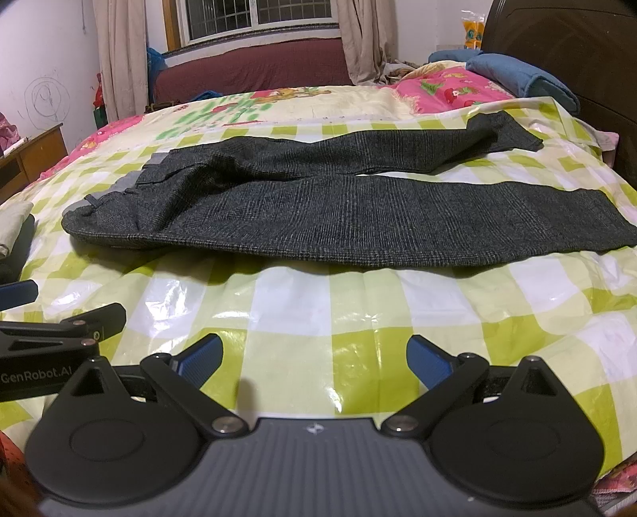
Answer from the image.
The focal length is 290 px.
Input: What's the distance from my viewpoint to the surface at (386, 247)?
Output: It's about 28.3 centimetres away.
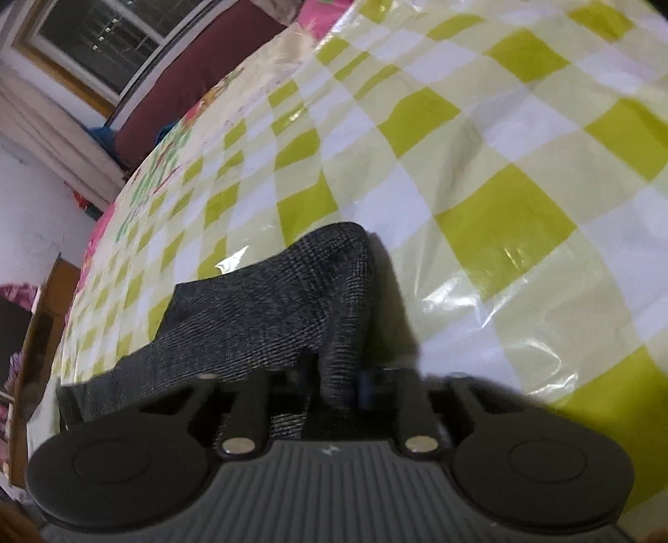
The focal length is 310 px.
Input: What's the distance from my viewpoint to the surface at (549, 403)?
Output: It's about 8.9 centimetres away.
